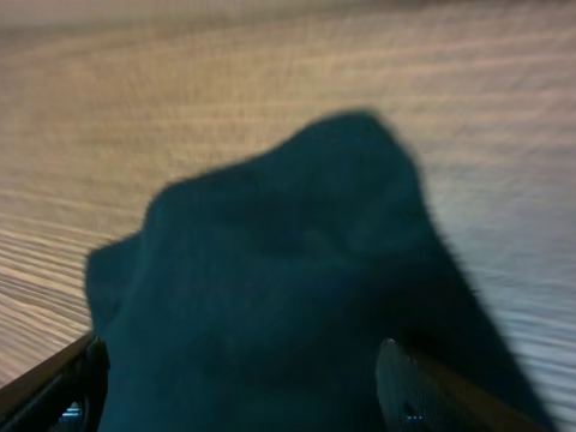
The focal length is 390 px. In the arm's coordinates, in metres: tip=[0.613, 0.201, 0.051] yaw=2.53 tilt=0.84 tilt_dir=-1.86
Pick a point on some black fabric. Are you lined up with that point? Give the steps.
Black fabric: pixel (286, 265)
Spot straight below the gripper: (291, 359)
Error right in the image ≈ 0.000 m
Error up in the image ≈ 0.035 m
Image right, in the arm's axes = (cos(yaw), sin(yaw)) = (cos(2.53), sin(2.53)) = (-0.819, 0.574)
Image up, in the arm's axes = (-sin(yaw), cos(yaw)) = (-0.574, -0.819)
Move = error right × image right + error up × image up = 0.000 × (-0.819, 0.574) + 0.035 × (-0.574, -0.819) = (-0.020, -0.029) m
Target = tip + move = (0.613, 0.201) + (-0.020, -0.029) = (0.593, 0.172) m
Length of the move = √((-0.020)² + (-0.029)²) = 0.035 m
Lined up (within 0.02 m)? 0.035 ≥ 0.02, so no
